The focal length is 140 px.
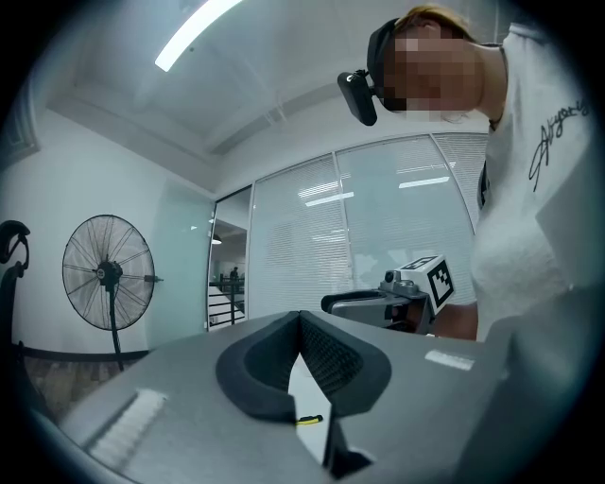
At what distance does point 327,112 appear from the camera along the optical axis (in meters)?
1.605

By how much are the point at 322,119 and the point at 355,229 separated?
1651mm

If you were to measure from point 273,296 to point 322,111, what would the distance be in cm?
254.5

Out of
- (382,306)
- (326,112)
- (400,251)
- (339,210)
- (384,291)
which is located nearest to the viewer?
(382,306)

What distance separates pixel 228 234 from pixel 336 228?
1.587m

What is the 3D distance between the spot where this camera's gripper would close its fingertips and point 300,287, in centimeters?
120.4

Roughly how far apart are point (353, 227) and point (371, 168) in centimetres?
62.5

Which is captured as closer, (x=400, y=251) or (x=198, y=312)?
(x=400, y=251)

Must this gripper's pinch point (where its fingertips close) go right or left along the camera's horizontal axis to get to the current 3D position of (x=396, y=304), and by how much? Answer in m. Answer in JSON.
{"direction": "right", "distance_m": 0.105}

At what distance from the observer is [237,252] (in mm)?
1816

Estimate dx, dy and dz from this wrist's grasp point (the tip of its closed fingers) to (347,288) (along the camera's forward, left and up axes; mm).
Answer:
(977, -353, -330)

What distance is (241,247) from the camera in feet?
5.890

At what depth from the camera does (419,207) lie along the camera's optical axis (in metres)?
0.970

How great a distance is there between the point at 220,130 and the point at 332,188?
7.218ft

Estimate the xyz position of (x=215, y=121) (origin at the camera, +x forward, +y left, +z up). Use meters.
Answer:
(1.740, 1.466, 2.014)

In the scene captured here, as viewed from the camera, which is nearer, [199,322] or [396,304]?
[396,304]

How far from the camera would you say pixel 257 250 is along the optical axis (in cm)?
155.2

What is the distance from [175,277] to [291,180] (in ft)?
6.460

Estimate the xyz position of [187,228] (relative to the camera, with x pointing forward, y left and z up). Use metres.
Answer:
(1.735, 1.663, 0.188)

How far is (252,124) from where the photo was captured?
6.554ft

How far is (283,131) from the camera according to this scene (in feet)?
6.135

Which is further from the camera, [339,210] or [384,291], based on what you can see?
[339,210]

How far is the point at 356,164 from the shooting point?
1.279 metres

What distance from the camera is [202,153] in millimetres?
2072

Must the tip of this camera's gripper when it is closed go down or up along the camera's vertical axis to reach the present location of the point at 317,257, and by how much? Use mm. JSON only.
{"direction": "down", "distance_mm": 92}

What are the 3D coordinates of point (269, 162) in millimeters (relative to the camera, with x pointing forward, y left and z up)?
(1802, 452, 1100)

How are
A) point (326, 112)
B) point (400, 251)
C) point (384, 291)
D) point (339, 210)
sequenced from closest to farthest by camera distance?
point (384, 291) → point (400, 251) → point (339, 210) → point (326, 112)
